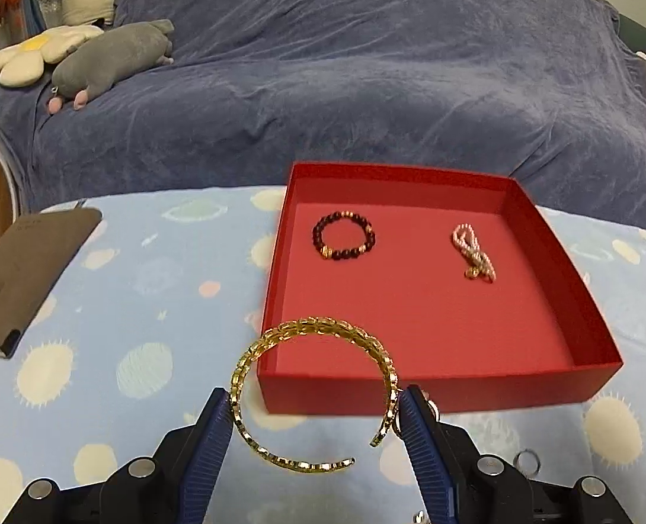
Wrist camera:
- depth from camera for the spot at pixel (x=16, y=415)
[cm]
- 19.2 centimeters
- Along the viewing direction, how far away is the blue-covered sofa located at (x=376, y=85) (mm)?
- 763 millimeters
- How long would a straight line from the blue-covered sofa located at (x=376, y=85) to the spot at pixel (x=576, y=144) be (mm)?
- 520 millimeters
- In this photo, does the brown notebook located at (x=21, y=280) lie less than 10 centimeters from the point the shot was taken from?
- no
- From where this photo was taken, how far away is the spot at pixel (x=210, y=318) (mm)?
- 271 millimeters
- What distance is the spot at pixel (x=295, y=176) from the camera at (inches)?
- 14.0 inches
